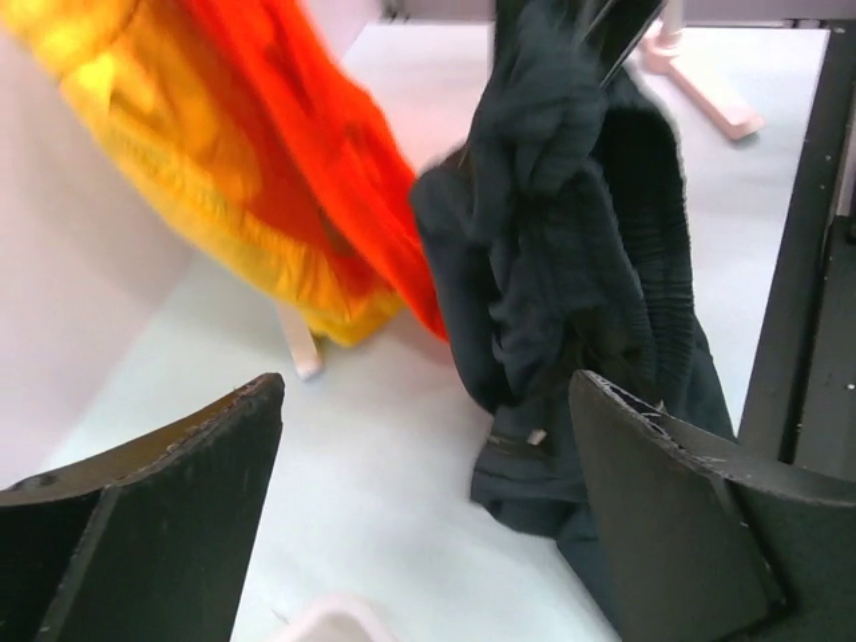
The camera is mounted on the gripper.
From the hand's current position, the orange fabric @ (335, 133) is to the left.
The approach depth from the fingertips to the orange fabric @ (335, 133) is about 226 mm.
